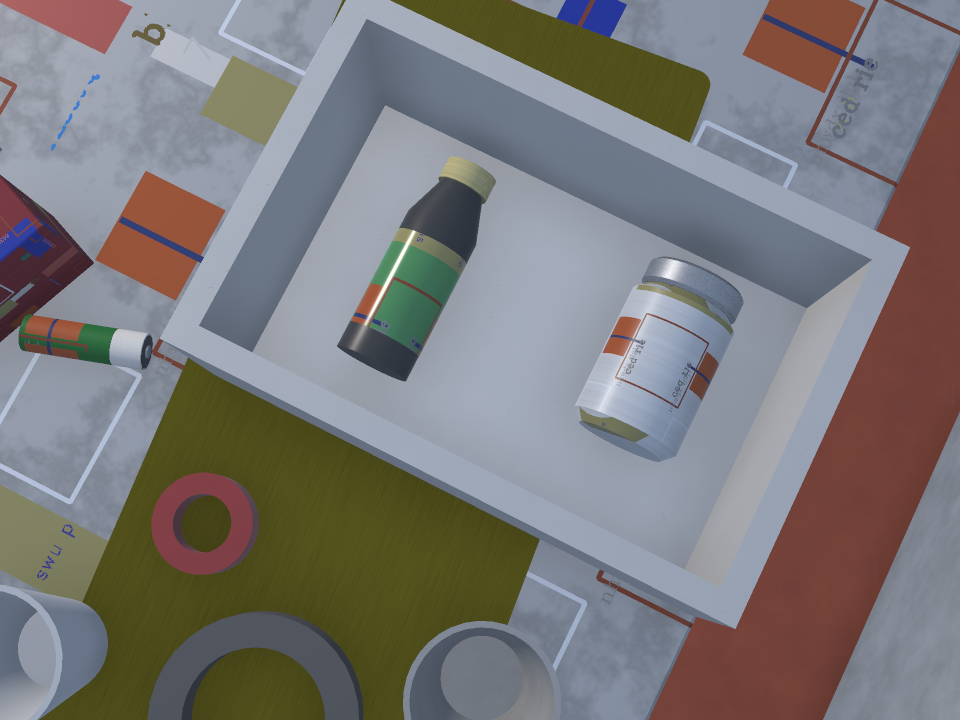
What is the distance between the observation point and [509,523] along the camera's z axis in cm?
67.1

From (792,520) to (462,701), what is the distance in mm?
999

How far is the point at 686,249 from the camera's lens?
0.696 m

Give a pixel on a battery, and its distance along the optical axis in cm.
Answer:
[85,342], 67.1 cm

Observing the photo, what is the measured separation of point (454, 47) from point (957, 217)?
1228 mm

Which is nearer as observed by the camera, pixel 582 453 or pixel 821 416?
pixel 821 416

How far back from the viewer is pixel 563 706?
66.1cm

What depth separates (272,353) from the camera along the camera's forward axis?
688 mm

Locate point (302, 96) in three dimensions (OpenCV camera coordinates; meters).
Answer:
(-0.087, -0.129, 0.589)

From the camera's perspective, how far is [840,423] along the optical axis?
1585 mm

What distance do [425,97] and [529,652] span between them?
0.302 metres

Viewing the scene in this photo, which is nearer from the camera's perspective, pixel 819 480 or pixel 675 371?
pixel 675 371

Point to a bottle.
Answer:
(419, 272)

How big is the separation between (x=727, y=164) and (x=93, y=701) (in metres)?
0.442

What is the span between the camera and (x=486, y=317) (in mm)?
691

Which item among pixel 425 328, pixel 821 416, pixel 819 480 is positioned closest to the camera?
pixel 821 416

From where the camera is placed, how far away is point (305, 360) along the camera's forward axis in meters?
0.687

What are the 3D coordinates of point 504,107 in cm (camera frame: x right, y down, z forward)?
(1.3, -13.0, 62.0)

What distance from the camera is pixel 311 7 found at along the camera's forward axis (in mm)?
724
